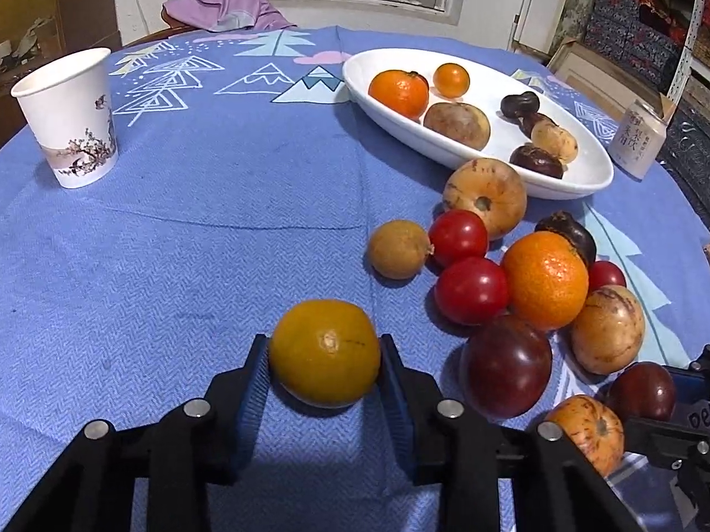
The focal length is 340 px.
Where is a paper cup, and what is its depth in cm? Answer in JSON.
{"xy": [70, 118], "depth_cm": 15.3}
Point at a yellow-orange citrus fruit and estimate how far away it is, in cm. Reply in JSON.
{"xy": [324, 353], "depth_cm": 9.6}
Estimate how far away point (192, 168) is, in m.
0.21
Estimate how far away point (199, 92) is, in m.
0.29
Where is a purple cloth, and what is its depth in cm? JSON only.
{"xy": [225, 10], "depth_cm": 80.0}
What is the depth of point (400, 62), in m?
0.31
